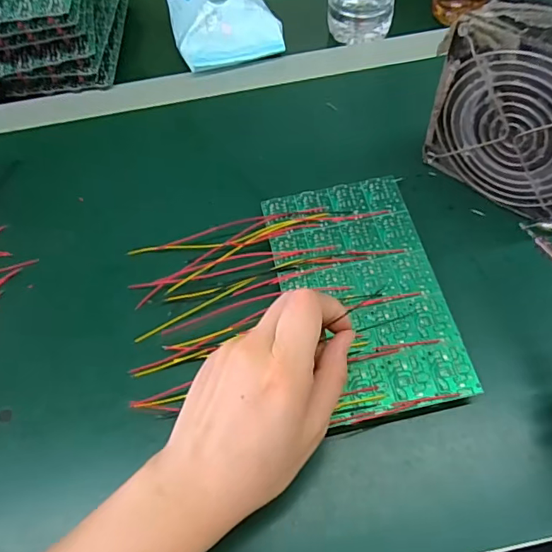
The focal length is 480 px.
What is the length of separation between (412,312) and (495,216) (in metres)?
0.11

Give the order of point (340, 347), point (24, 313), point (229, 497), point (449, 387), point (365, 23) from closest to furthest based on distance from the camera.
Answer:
1. point (229, 497)
2. point (340, 347)
3. point (449, 387)
4. point (24, 313)
5. point (365, 23)

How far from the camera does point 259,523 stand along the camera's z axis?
0.26 m

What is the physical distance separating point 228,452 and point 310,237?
0.17 metres

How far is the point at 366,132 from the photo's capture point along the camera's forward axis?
0.41 meters

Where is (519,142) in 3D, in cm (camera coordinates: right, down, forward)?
(16.0, -8.8, 31.6)

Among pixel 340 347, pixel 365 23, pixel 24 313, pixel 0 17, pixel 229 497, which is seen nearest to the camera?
pixel 229 497

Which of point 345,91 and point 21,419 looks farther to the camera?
point 345,91

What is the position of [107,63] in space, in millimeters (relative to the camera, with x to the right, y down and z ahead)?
(-161, -204, 478)

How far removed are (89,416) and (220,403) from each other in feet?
0.40

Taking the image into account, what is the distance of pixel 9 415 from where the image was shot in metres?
0.31

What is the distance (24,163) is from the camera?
0.42m

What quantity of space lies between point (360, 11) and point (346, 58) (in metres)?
0.06

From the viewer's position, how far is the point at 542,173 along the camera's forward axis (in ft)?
1.04

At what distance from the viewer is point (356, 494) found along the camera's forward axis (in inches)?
10.58

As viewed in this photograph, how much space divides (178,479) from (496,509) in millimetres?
174

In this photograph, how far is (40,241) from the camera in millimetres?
379

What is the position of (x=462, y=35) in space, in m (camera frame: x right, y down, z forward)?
(0.114, -0.146, 0.296)

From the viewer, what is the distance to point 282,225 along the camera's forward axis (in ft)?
1.15

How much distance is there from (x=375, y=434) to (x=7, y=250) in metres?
0.30

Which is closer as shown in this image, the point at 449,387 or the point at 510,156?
the point at 449,387

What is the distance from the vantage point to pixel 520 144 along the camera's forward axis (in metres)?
0.32
